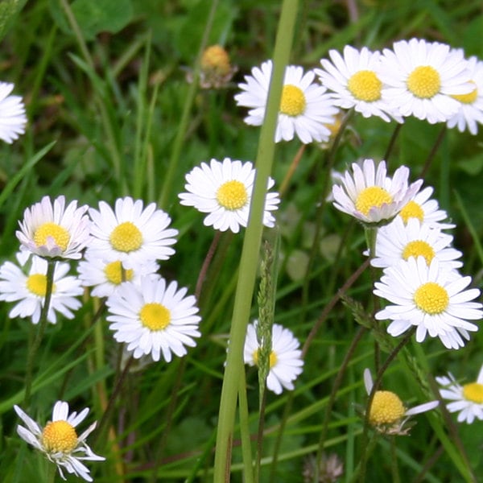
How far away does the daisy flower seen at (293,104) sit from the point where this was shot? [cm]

35.0

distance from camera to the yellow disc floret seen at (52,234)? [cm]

29.5

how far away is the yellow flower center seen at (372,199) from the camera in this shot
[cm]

29.9

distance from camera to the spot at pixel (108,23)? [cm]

44.1

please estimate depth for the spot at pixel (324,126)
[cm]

35.4

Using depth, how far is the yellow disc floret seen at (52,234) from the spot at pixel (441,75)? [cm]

11.1

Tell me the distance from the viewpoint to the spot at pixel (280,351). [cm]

33.8

